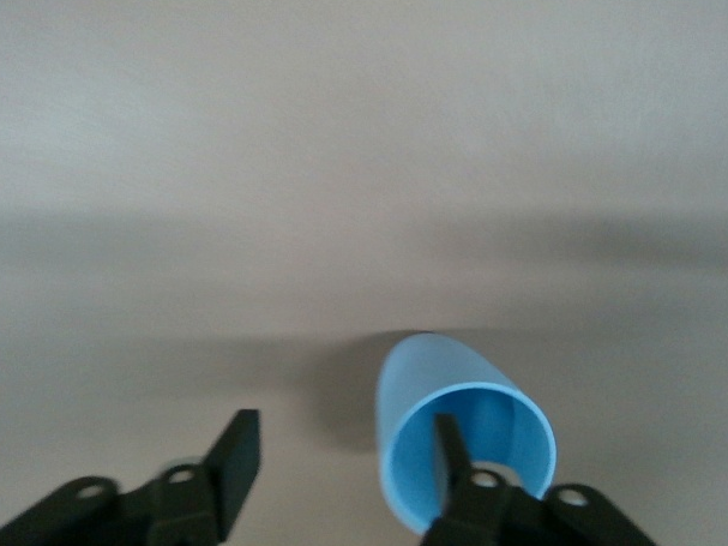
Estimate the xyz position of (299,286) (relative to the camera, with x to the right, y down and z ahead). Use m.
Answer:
(-0.039, 0.008, 0.285)

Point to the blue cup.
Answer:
[457, 425]

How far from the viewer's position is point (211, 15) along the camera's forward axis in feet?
0.83

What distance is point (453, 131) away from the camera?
0.27 metres

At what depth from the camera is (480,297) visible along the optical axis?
11.53 inches

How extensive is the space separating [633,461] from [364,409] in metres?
0.20

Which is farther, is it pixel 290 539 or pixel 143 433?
pixel 290 539

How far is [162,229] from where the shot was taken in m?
0.27

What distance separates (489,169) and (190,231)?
0.18 m

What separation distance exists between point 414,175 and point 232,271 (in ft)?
0.40

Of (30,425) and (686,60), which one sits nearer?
(686,60)

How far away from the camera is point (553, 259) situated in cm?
28.9

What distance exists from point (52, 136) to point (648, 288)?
0.37 metres

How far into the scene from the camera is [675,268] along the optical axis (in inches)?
11.61

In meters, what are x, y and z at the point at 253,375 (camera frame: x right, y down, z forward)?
(-0.070, 0.065, 0.296)

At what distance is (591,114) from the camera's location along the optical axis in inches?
10.73

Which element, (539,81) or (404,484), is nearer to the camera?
(404,484)

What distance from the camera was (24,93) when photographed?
0.26 m
